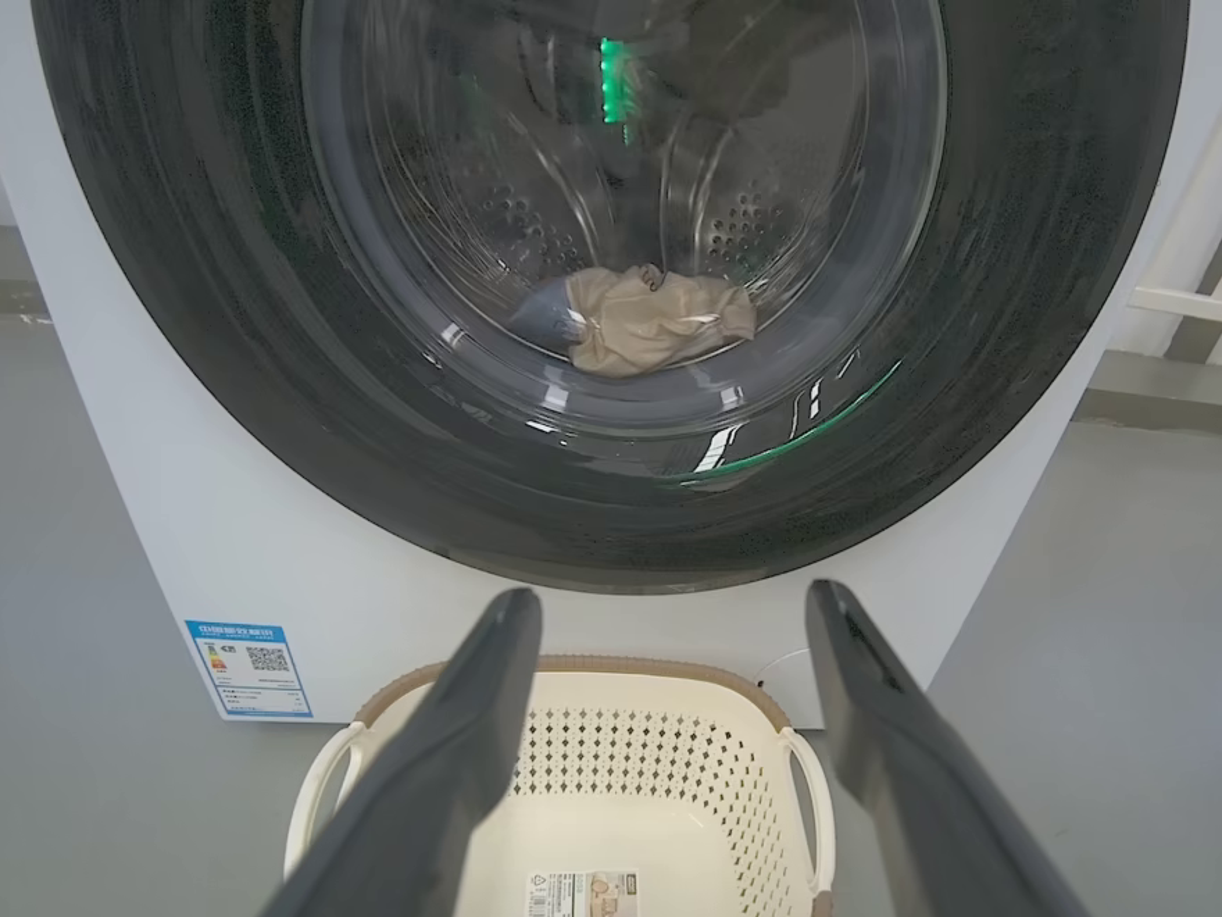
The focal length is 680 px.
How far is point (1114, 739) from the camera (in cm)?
66.7
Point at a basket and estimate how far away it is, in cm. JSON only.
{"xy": [642, 831], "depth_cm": 52.7}
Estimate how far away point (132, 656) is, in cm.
59.2
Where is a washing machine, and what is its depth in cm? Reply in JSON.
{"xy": [327, 182], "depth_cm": 33.1}
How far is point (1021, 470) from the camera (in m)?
0.459
